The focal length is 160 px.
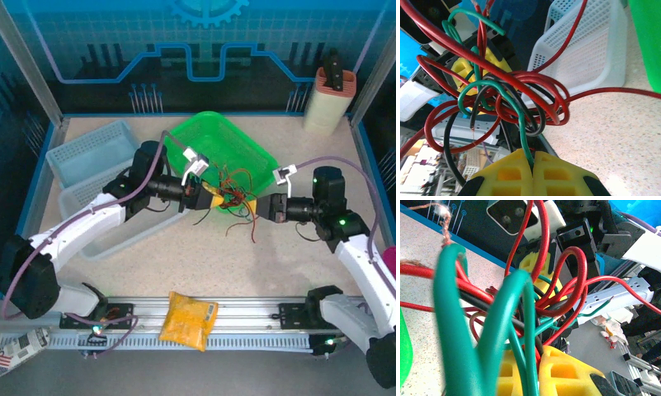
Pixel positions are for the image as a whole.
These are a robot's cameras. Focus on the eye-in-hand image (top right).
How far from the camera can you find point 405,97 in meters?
0.330

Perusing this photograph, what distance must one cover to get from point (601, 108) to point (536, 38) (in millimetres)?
529

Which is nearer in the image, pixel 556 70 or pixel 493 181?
pixel 493 181

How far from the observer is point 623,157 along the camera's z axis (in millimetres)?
301

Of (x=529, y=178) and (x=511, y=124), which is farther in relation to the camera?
(x=511, y=124)

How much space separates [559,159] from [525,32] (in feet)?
2.489

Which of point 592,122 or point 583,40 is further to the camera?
point 583,40

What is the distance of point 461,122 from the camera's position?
1.562 ft

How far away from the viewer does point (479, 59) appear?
6.8cm

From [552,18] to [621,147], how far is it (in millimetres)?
560

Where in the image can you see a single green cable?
(522,122)

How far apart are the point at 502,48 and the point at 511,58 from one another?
0.055ft

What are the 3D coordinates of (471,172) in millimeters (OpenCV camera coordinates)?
(-351, 433, 942)

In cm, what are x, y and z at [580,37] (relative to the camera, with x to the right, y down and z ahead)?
(15.8, -19.8, 50.4)

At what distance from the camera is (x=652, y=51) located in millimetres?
220

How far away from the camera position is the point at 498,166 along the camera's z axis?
72 mm

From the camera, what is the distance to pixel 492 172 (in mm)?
67

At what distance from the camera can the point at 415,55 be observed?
2.114ft
